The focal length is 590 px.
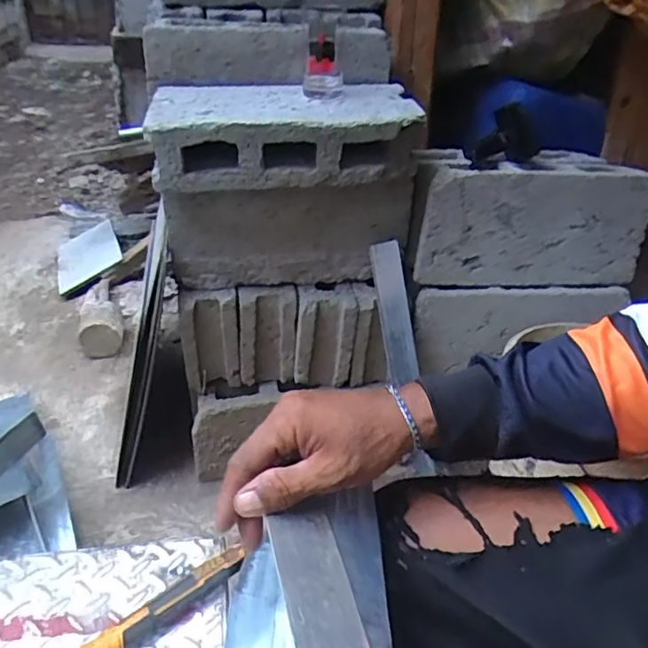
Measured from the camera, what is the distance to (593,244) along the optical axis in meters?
1.034

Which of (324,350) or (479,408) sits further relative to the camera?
(324,350)

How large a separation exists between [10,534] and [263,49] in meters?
0.863

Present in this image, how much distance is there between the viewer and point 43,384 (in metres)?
1.402

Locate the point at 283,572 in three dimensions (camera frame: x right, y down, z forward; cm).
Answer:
(-2.3, 14.0, 33.2)

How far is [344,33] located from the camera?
0.979 metres

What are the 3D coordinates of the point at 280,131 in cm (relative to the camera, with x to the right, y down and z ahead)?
(-6.1, -26.7, 81.7)

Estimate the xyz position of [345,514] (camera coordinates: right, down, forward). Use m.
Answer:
(0.015, 0.127, 0.393)

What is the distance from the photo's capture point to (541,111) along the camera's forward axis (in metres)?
1.152

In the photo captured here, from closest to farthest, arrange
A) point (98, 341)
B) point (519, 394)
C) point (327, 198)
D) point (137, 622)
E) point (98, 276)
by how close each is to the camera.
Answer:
point (519, 394), point (137, 622), point (327, 198), point (98, 341), point (98, 276)

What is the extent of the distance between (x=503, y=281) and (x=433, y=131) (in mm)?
307

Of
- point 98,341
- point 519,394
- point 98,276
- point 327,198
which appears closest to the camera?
point 519,394

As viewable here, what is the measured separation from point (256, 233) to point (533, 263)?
486 mm

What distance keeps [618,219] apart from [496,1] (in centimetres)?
46.4

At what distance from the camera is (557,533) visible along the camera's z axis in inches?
15.75

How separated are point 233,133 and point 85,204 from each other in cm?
178.1

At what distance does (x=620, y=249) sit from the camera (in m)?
1.048

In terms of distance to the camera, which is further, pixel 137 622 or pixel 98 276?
pixel 98 276

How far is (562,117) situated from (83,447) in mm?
1187

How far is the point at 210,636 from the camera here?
568 mm

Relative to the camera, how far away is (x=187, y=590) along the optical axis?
0.585 metres

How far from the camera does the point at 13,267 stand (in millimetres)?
1858

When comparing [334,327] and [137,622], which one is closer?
[137,622]
